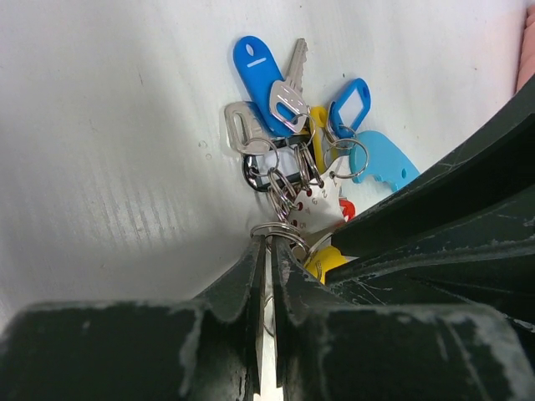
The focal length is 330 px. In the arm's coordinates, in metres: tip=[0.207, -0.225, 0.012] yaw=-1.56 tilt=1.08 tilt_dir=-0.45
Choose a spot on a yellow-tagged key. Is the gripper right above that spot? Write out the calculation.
Yellow-tagged key: pixel (328, 259)
Spot straight below the gripper: (267, 241)
Offset right in the image: about 0.018 m
Offset up in the image: about -0.008 m
Image right, in the arm's axes = (cos(yaw), sin(yaw)) = (cos(-1.56), sin(-1.56)) = (0.011, -1.000)
Image up, in the arm's axes = (-sin(yaw), cos(yaw)) = (1.000, 0.011)
Move = offset right * image right + offset up * image up = 0.018 * (0.011, -1.000) + (-0.008) * (1.000, 0.011) = (-0.008, -0.018) m
New position = tip + move = (0.207, -0.225) + (-0.008, -0.018) = (0.199, -0.243) m
Distance to move = sqrt((-0.008)^2 + (-0.018)^2) = 0.01970 m
Lined up (within 0.02 m)? 0.01970 < 0.02, so yes
